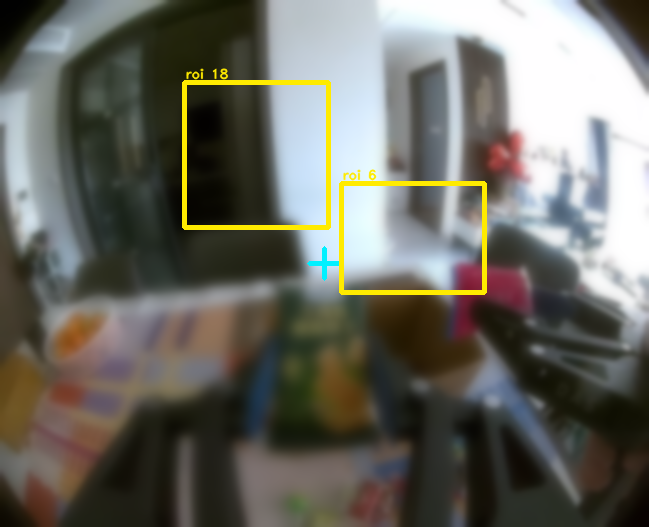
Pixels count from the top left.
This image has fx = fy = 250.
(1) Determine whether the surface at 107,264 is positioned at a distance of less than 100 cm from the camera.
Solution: Yes.
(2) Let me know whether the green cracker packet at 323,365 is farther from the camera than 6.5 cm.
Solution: Yes.
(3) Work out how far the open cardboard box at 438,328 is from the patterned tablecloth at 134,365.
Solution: 56.1 cm.
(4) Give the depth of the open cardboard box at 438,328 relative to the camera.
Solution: 31.0 cm.
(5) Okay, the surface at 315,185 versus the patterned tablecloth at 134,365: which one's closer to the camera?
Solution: The patterned tablecloth at 134,365.
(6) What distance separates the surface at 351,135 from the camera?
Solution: 113.3 cm.
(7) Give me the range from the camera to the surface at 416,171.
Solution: 310.1 cm.
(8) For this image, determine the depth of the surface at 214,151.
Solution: 276.6 cm.
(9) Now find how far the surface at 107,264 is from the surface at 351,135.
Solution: 122.9 cm.
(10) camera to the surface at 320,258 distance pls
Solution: 147.2 cm.
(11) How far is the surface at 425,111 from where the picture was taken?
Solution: 261.9 cm.
